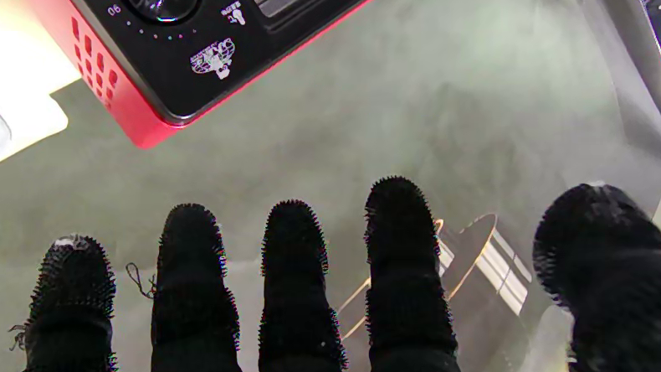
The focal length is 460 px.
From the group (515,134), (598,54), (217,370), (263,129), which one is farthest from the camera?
(598,54)

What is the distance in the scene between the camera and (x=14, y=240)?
487 millimetres

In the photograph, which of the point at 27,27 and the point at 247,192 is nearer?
the point at 27,27

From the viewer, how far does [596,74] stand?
3.839 ft

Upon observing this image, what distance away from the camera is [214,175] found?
63.0cm

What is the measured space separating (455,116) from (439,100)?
47 millimetres

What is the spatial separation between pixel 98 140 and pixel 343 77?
39.5cm

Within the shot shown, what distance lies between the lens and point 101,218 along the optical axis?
0.540 metres

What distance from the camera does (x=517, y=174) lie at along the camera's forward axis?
3.172 ft

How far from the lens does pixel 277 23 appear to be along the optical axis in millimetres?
241

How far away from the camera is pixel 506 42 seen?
972mm

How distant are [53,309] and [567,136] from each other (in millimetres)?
1154

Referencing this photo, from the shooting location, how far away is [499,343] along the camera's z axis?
0.844 meters

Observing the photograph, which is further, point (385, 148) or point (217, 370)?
point (385, 148)

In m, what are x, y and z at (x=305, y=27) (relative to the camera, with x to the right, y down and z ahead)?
(-0.014, -0.087, 0.248)

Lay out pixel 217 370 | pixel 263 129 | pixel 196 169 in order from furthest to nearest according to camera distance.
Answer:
pixel 263 129, pixel 196 169, pixel 217 370

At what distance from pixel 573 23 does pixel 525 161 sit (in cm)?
41.0

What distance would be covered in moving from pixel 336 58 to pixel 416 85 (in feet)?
0.566

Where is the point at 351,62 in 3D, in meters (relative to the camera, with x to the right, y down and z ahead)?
(0.034, -0.208, 0.769)

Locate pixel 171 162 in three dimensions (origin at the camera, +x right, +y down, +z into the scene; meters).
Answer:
(-0.212, -0.031, 0.597)

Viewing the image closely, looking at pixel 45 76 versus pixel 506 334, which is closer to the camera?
pixel 45 76

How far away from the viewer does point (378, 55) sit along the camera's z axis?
0.797 meters

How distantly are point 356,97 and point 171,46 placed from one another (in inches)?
22.80
